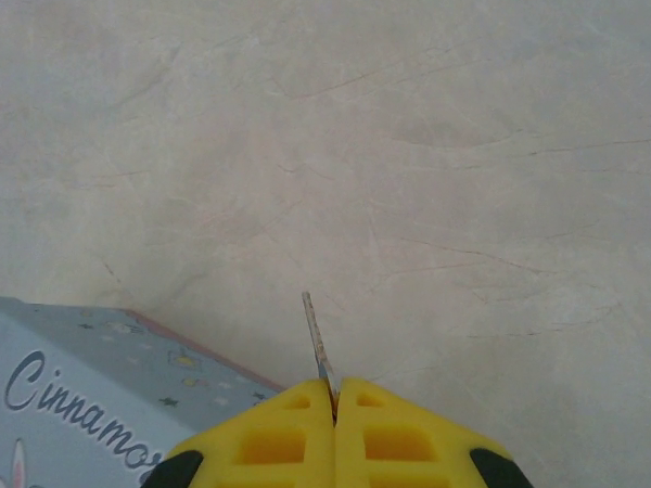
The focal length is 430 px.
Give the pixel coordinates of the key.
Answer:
(317, 336)

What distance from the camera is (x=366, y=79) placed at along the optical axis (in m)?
0.206

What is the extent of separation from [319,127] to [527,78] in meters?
0.095

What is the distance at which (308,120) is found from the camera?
0.214 meters

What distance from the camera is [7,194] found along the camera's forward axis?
29.6cm

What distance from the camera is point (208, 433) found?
0.070 metres

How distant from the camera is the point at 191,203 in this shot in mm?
232

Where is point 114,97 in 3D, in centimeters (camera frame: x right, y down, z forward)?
(-13.6, -9.5, 27.3)

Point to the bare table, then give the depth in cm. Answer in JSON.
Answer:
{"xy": [441, 144], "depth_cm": 18.6}

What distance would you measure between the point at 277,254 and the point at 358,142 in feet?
0.216

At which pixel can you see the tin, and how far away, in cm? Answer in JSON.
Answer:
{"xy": [83, 393], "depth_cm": 13.4}

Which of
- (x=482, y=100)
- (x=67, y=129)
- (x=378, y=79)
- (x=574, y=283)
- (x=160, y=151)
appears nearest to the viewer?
(x=574, y=283)

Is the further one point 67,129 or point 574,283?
point 67,129

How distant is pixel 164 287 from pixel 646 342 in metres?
0.214

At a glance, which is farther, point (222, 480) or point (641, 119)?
point (641, 119)

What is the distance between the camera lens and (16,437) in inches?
5.60

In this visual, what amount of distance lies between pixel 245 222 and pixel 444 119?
107 millimetres

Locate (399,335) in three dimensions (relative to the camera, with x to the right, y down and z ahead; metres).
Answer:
(0.031, 0.038, 0.177)

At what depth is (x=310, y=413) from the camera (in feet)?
0.249

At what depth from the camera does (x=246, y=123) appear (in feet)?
0.749
